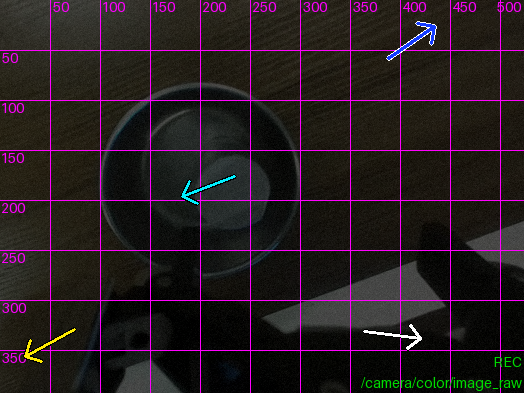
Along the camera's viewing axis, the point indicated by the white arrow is 9.6 cm out.
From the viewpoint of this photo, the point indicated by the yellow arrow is 30.4 cm away.
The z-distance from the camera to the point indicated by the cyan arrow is 27.8 cm.
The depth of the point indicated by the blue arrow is 26.9 cm.
